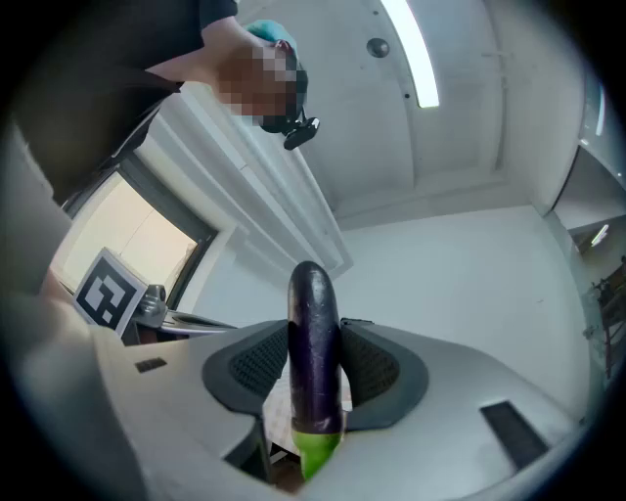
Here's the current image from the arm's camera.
The distance from the camera to the eggplant at (313,307) is 10.6 centimeters.
The distance from the camera to pixel (390,223) is 141.4 centimeters.
The distance from the camera to pixel (257,290) is 105.3 centimeters.
